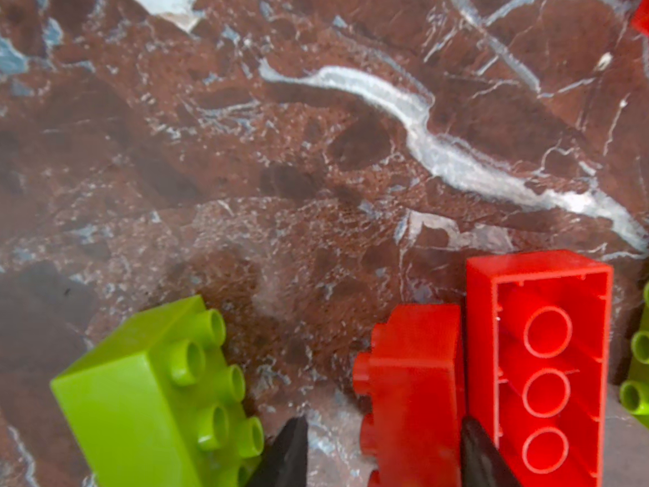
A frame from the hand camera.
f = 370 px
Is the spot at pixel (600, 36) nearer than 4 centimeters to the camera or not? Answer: no
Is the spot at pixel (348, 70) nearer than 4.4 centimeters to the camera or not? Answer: no
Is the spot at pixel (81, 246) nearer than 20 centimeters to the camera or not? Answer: yes
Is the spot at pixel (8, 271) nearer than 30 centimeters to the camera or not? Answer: yes
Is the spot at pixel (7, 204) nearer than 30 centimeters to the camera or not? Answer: yes
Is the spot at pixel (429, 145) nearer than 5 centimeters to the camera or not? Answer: no
